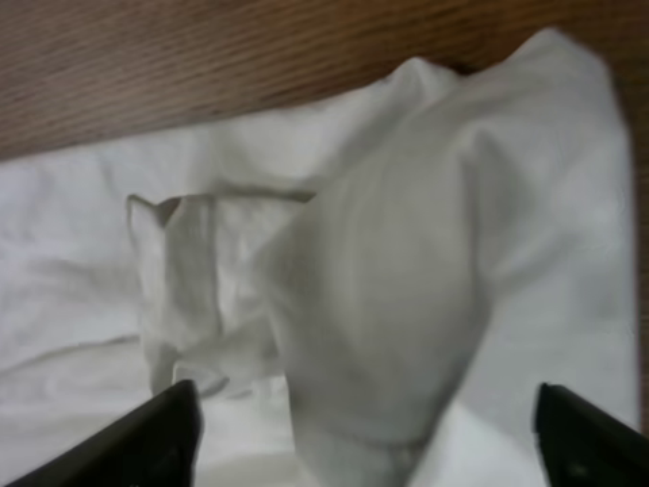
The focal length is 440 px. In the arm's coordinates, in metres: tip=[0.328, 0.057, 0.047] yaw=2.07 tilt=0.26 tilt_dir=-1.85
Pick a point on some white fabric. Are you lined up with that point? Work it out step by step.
White fabric: at (511, 130)
Spot straight below the gripper: (410, 301)
Offset right in the image ≈ 0.029 m
Offset up in the image ≈ 0.058 m
Image right, in the arm's axes = (cos(yaw), sin(yaw)) = (cos(2.07), sin(2.07)) = (-0.479, 0.878)
Image up, in the arm's axes = (-sin(yaw), cos(yaw)) = (-0.878, -0.479)
Move = offset right × image right + offset up × image up = 0.029 × (-0.479, 0.878) + 0.058 × (-0.878, -0.479) = (-0.065, -0.002) m
Target = tip + move = (0.328, 0.057) + (-0.065, -0.002) = (0.263, 0.055) m
Distance to move = √((-0.065)² + (-0.002)²) = 0.065 m
Lined up (within 0.02 m)? 0.065 ≥ 0.02, so no
